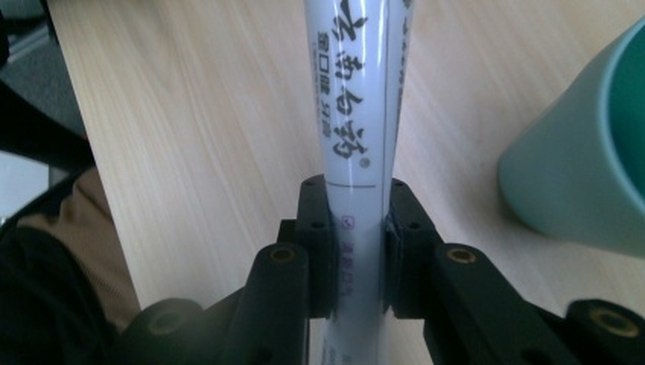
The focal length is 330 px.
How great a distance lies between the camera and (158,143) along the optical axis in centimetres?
23.0

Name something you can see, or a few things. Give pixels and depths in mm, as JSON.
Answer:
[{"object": "tube", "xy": [358, 114], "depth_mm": 67}]

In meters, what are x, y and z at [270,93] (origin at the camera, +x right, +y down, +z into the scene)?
(-0.035, -0.060, 0.224)

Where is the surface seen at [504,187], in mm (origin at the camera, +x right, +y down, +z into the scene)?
(102, 3, 184)

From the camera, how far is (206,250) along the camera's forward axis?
21.3 cm

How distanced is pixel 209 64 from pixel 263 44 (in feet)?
0.138

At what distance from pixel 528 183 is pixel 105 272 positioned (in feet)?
1.053

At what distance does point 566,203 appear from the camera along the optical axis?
0.123 meters

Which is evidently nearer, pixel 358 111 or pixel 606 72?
pixel 358 111

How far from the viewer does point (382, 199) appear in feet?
0.254

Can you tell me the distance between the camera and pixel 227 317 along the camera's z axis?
61mm

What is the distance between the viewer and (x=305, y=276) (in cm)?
6.3

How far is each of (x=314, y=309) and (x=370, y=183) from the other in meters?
0.034

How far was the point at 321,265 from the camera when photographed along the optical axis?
0.077m

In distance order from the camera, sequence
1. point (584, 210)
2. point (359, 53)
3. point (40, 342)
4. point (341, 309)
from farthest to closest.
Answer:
point (40, 342)
point (584, 210)
point (341, 309)
point (359, 53)

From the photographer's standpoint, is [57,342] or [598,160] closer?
[598,160]

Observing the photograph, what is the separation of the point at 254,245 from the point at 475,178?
0.140 m

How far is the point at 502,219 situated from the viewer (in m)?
0.189
